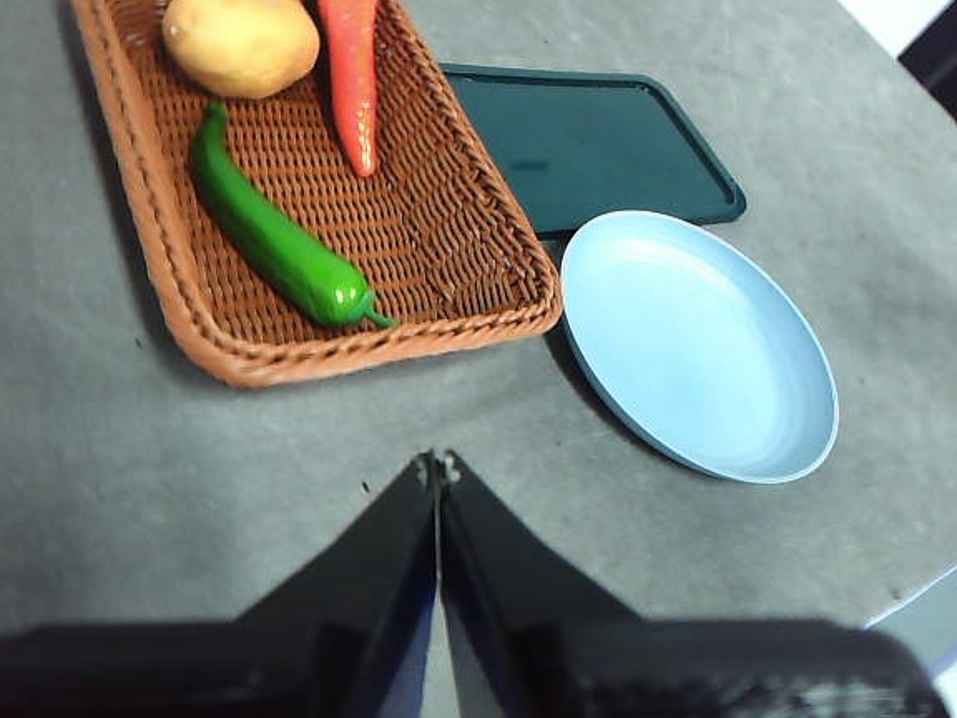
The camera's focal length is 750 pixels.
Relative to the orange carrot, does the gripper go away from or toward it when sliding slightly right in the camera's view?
away from
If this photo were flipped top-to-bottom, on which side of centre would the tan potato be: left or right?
left
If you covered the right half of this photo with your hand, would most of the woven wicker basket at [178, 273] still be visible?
yes
